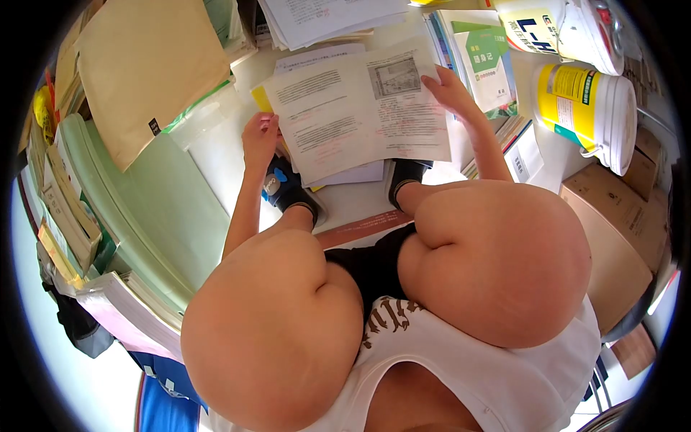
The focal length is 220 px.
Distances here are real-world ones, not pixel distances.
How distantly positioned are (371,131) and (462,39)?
1.085 ft

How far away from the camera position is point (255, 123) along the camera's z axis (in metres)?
0.393

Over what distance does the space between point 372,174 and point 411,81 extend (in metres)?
0.256

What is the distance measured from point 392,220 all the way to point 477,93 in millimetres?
410

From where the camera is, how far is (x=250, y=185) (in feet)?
1.250

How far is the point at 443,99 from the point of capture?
0.324 metres

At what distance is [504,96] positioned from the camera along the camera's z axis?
16.72 inches

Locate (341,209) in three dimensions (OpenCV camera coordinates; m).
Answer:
(-0.023, -0.015, 0.612)

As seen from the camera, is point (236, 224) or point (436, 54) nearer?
point (236, 224)

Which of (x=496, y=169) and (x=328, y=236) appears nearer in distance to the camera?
(x=496, y=169)

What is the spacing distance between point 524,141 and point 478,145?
1.235ft

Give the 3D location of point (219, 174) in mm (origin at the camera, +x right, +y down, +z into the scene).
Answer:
(-354, -110, 516)

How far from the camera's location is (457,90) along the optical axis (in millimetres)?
303

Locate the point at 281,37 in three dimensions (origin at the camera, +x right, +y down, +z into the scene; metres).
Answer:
(-0.106, -0.274, 0.246)

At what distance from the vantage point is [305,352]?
0.444 ft

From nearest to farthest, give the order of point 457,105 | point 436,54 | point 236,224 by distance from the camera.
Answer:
point 457,105
point 236,224
point 436,54

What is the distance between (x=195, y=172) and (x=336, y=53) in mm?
444

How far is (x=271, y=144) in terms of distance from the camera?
1.310 feet

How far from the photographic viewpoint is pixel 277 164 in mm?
493

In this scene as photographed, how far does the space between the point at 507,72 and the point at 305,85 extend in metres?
0.535

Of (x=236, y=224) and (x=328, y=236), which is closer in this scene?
(x=236, y=224)

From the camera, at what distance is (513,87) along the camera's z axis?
0.412m

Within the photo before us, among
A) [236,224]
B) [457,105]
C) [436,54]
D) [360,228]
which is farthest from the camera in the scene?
[360,228]
